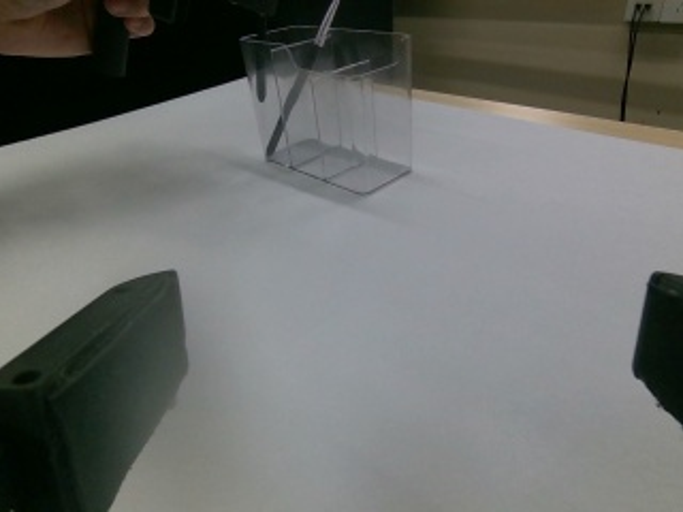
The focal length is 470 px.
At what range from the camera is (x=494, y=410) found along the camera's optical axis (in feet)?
0.58

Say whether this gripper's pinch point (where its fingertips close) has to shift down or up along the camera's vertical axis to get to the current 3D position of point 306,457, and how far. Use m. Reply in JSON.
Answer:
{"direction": "down", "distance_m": 0.068}

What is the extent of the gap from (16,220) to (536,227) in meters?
0.38

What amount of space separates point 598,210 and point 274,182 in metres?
0.24

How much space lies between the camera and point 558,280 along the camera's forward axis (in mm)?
238

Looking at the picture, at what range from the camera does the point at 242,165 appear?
1.358ft

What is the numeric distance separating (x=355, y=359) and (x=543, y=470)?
0.09 m

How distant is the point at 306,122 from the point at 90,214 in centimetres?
17.9

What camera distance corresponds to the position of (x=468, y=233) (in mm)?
285

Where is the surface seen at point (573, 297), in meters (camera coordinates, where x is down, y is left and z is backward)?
(0.021, -0.116, -0.226)

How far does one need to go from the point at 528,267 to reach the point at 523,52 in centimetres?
140.0

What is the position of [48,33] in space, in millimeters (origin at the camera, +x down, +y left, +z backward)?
(-163, 214, -349)

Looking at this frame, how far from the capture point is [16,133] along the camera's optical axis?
0.86 metres

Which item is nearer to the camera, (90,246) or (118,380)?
(118,380)

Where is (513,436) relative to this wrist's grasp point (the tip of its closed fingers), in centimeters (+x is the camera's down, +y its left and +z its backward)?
(6.1, -4.9, -5.6)

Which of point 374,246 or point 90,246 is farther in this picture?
point 90,246

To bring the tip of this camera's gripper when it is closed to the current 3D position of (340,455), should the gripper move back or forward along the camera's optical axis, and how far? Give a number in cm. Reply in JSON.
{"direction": "forward", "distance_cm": 5.9}

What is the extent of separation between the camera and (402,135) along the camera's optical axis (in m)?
0.34

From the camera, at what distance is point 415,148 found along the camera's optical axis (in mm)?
404

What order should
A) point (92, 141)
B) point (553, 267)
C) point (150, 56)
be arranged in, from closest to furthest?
point (553, 267), point (92, 141), point (150, 56)

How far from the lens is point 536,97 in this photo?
1.44 m

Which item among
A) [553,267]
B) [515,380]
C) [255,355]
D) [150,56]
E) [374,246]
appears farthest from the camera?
[150,56]

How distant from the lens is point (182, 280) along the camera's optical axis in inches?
10.93

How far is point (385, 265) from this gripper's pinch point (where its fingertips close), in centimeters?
15.5

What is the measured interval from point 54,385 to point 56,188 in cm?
41.8

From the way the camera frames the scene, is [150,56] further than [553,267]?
Yes

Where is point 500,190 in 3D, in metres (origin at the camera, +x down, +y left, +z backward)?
(-0.047, -0.114, -0.325)
